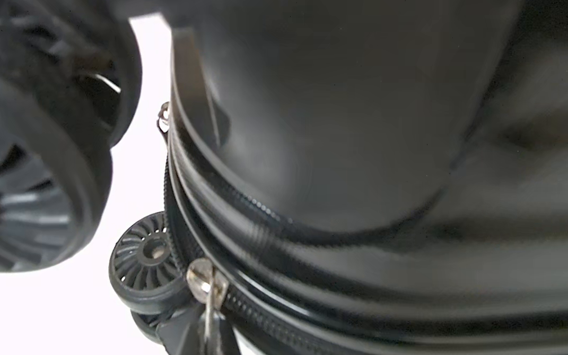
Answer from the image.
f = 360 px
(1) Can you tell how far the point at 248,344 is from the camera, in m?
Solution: Around 0.118 metres
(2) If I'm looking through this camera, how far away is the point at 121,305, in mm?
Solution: Around 203 millimetres
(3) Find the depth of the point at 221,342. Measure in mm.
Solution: Around 85 millimetres
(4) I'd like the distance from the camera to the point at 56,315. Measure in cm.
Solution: Around 19.6 centimetres
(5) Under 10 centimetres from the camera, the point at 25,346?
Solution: No
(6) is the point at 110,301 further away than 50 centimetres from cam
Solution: No
